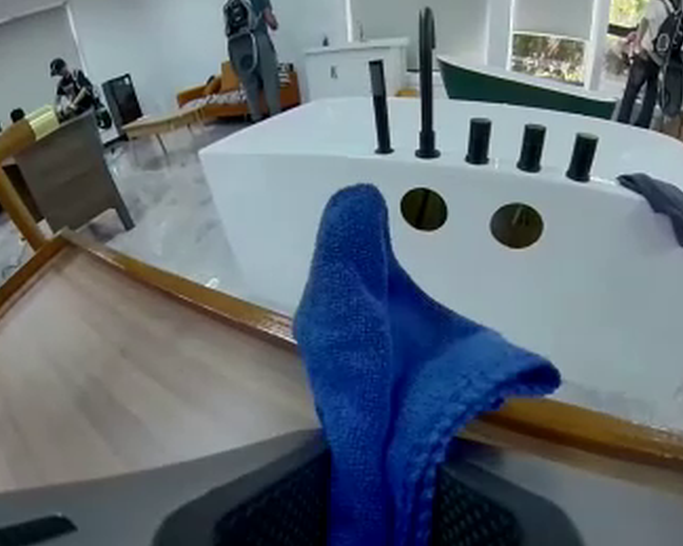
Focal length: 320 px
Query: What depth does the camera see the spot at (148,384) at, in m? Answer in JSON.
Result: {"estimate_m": 0.16}
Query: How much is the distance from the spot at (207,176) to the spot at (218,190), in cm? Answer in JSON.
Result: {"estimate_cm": 6}
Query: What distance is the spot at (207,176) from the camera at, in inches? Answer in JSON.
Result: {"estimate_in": 38}
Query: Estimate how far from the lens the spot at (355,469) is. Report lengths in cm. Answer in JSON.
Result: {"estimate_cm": 8}
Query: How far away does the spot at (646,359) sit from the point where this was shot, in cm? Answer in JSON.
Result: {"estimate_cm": 58}
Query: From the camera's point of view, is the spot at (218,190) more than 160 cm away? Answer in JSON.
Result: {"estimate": false}
